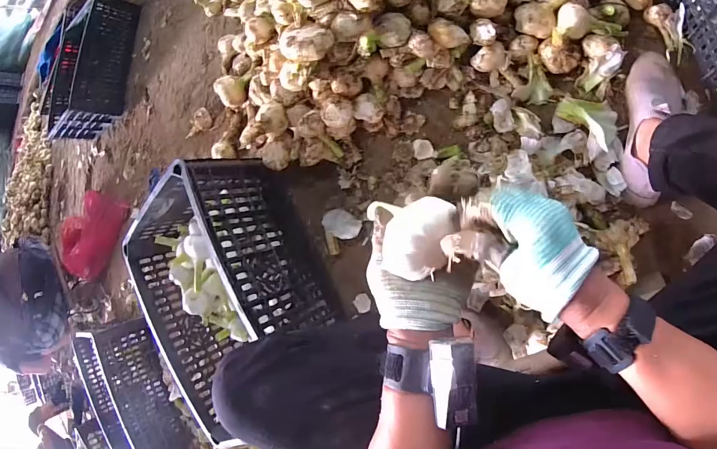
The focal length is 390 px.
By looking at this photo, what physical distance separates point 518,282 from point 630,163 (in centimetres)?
33.4

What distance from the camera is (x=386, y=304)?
320 millimetres

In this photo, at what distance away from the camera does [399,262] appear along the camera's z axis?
292mm

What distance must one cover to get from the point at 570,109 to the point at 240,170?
0.55m

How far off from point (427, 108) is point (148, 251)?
2.021 ft

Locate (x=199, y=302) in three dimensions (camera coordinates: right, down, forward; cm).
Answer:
(-32.3, 14.0, 71.0)

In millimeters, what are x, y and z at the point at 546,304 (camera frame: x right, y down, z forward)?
(125, 53, 232)

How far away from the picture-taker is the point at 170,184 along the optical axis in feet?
2.06

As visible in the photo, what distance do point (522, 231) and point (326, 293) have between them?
51.8cm

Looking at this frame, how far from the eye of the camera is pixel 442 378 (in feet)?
0.85

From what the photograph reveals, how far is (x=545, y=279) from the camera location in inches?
9.07

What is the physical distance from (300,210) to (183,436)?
0.89 metres

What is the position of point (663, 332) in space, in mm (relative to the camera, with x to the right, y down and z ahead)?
(208, 72, 197)

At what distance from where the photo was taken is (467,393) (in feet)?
0.84

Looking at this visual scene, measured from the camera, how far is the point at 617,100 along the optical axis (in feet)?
1.55

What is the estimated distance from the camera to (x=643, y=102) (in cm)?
40.5

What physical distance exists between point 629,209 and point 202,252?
73.4 cm

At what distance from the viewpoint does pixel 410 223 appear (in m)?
0.29
